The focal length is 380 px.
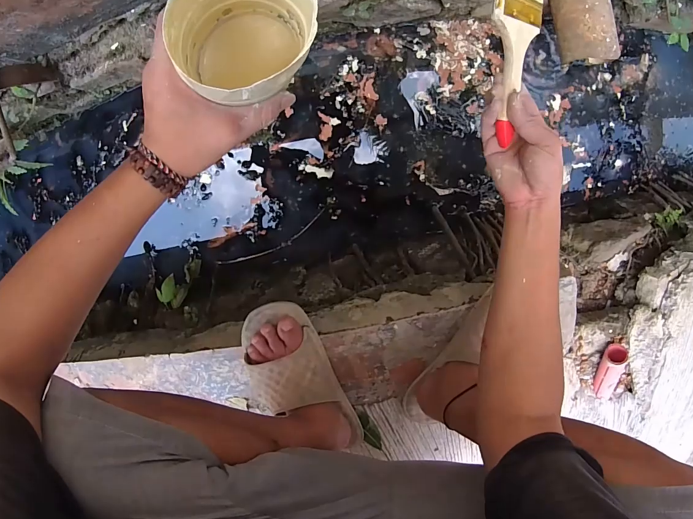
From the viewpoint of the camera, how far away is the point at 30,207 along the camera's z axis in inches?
27.30

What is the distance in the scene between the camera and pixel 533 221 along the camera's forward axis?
0.317m

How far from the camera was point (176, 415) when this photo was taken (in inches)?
10.61

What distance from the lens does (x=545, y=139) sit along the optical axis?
0.949 feet

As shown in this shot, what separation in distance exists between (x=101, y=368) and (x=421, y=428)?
0.545m

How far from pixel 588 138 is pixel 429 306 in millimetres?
558

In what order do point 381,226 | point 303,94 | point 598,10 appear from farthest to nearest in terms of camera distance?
point 381,226, point 303,94, point 598,10

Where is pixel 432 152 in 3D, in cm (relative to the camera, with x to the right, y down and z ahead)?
(16.4, -20.5, 69.3)

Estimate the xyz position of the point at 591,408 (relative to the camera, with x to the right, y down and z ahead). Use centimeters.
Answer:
(47.2, 30.7, 58.7)

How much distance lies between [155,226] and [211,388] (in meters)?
0.374

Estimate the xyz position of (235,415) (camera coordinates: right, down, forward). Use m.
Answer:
(-0.112, 0.157, 0.343)

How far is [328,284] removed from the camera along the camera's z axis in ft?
2.143

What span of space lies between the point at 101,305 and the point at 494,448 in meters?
0.811

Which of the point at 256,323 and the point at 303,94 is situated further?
the point at 303,94

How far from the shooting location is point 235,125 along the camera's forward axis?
0.764ft

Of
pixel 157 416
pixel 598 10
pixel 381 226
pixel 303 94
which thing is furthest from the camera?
pixel 381 226

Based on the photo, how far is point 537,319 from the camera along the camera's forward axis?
30.4 cm

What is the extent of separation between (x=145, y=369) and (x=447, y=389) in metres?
0.458

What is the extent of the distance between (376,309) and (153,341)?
370mm

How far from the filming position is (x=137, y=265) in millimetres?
754

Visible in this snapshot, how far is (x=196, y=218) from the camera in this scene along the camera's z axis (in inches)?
28.25

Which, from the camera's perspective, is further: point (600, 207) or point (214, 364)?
point (600, 207)
